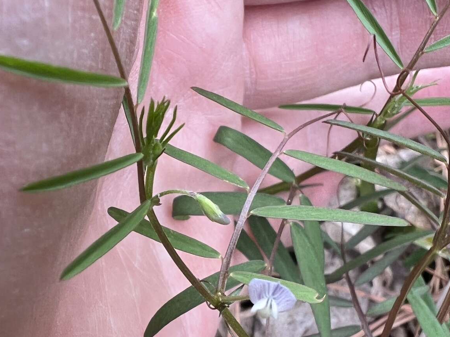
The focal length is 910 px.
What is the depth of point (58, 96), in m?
0.128
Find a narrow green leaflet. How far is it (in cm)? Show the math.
Location: (328, 215)
Endpoints: (252, 211), (406, 222)
Size in pixels = √((406 - 252)² + (222 - 211)²) = 154 px
Actual size ≈ 2.5 cm
Distance = focal length · actual size / size in pixels = 910 · 2.5 / 154 = 14.8 cm
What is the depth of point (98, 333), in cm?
19.2
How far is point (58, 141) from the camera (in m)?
0.130
